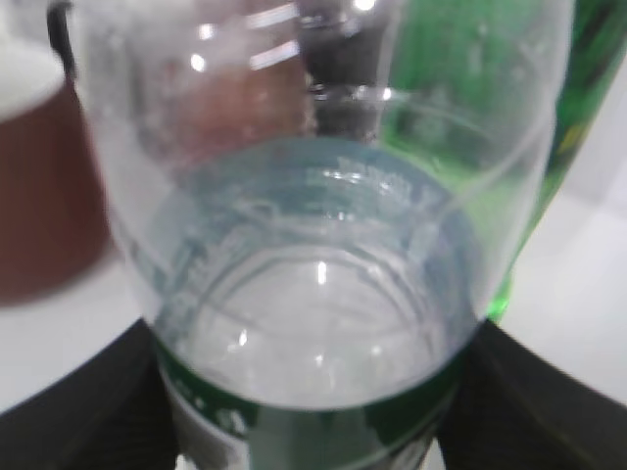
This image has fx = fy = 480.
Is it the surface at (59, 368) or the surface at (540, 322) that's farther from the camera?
the surface at (540, 322)
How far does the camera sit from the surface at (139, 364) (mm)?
approx. 82mm
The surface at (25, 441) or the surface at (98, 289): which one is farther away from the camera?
the surface at (98, 289)
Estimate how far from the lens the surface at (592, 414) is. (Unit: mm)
approx. 67mm
